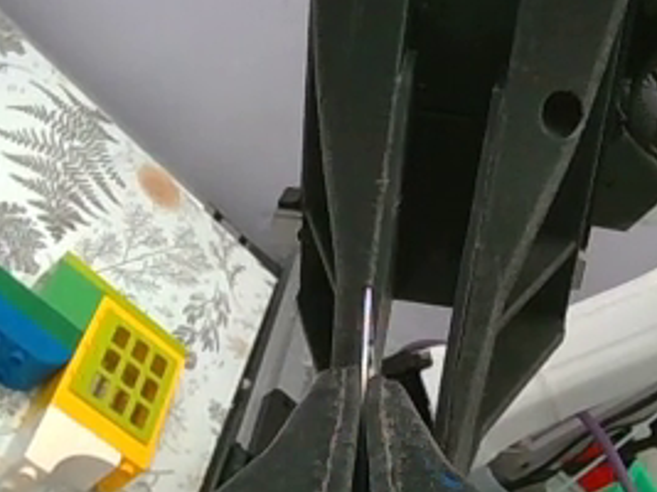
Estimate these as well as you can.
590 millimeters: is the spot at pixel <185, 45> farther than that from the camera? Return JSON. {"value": true}
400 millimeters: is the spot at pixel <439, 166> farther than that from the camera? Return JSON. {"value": false}
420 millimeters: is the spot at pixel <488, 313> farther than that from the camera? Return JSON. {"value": false}
